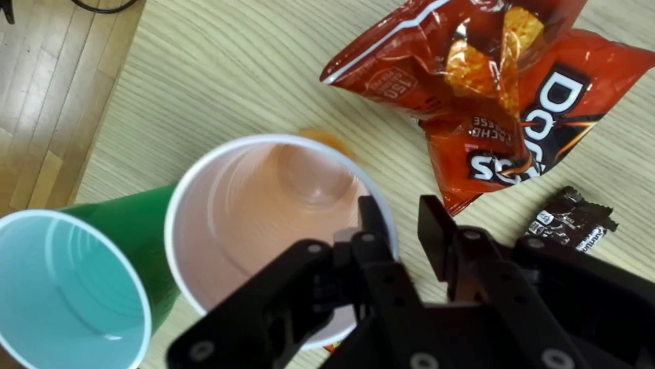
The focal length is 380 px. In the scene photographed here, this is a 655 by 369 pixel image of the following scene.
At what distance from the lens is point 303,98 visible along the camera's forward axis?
0.835ft

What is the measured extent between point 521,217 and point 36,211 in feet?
0.90

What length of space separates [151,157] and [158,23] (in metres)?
0.10

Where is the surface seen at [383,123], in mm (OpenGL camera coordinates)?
(36, 41, -250)

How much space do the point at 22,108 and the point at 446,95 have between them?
1429 millimetres

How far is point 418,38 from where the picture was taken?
0.15 m

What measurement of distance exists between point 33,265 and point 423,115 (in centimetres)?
21.5

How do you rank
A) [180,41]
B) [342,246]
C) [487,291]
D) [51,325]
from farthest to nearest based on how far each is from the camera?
[180,41] > [51,325] > [342,246] > [487,291]

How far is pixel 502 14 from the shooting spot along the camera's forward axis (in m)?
0.14

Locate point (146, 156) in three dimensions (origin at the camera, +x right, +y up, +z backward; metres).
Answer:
(-0.139, 0.021, -0.285)

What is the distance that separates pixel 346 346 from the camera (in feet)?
0.28

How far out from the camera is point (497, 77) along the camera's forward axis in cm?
14.9

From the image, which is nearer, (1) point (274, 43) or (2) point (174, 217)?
(2) point (174, 217)

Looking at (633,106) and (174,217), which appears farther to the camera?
(633,106)

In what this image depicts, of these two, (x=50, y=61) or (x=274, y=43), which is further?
(x=50, y=61)

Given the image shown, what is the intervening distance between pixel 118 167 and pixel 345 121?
18.0 cm

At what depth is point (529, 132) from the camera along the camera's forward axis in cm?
17.4

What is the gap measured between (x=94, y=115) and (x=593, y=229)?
1.27m

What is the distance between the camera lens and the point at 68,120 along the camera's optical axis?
45.01 inches

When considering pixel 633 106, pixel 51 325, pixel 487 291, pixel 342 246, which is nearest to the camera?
pixel 487 291

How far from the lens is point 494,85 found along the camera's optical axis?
0.15 metres

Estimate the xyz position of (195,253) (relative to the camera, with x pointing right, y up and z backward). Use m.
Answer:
(-0.060, -0.031, -0.167)

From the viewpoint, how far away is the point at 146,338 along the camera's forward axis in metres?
0.17
